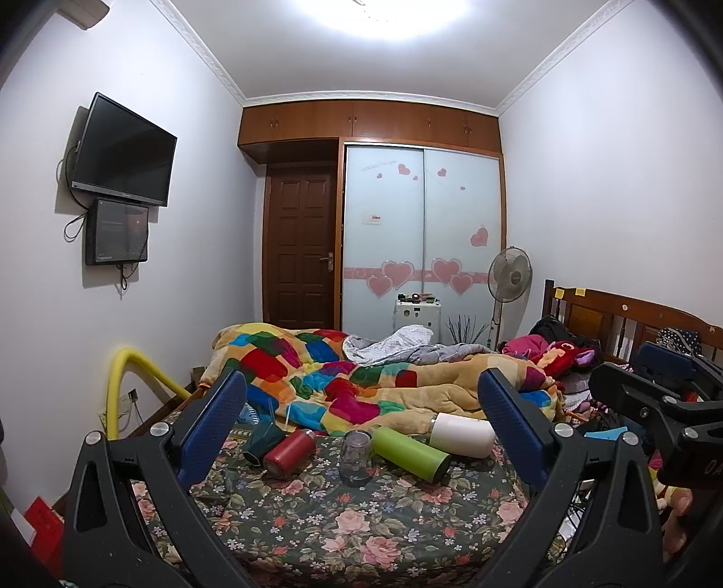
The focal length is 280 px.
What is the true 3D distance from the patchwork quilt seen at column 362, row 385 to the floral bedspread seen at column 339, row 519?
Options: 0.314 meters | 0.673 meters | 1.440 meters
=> 0.673 meters
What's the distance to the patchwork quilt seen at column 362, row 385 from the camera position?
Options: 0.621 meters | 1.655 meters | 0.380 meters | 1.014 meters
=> 1.014 meters
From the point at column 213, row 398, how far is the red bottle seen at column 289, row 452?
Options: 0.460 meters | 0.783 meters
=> 0.460 meters
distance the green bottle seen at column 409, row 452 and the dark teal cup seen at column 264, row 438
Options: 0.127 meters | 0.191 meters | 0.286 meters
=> 0.286 meters
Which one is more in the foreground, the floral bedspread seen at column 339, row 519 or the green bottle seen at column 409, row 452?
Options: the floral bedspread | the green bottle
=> the floral bedspread
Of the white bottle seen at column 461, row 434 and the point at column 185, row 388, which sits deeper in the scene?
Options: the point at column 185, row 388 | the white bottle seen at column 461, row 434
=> the point at column 185, row 388
